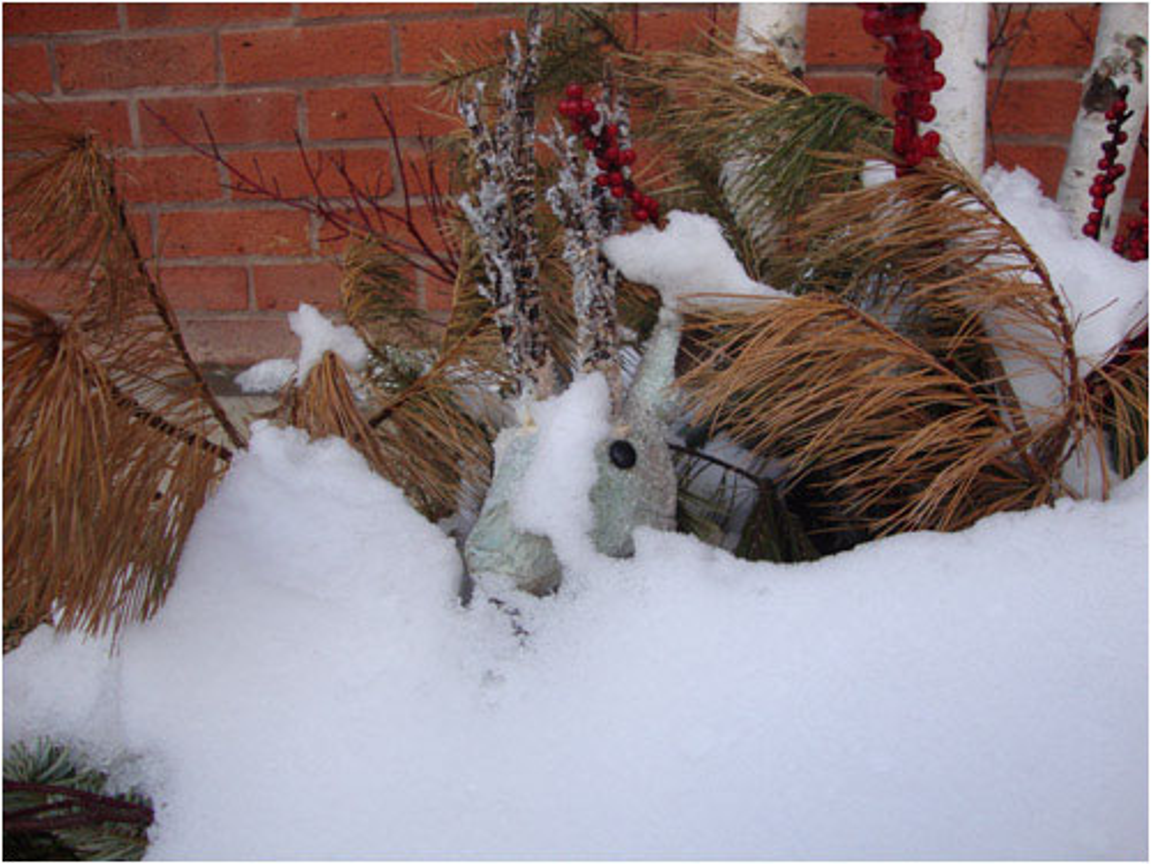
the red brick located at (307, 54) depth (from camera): 1.425 m
